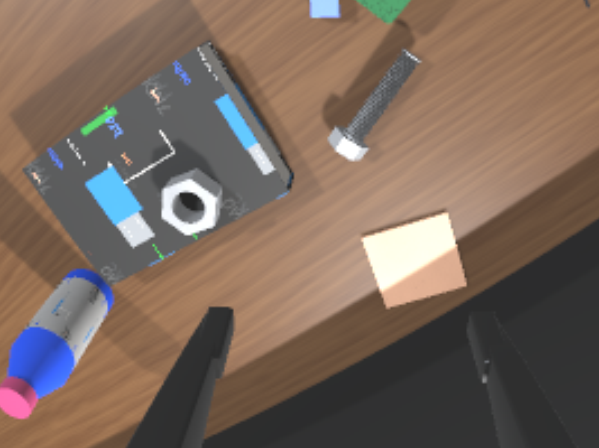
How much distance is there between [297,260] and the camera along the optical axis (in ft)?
1.555

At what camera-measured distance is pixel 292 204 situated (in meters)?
0.452

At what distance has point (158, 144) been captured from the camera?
0.402m

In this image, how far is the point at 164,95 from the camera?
38.6cm

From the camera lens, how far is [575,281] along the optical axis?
2.827 ft

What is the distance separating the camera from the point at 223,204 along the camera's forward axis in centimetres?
41.9

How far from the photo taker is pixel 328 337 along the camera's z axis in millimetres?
506

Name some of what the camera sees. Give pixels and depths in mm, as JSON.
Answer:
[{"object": "block", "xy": [324, 3], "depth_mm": 365}, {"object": "bolt", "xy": [373, 108], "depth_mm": 394}, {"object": "book", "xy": [153, 151], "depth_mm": 405}, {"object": "nut", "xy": [187, 216], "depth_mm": 414}, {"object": "bottle", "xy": [54, 341], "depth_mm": 410}, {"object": "tile", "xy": [416, 260], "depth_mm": 461}]
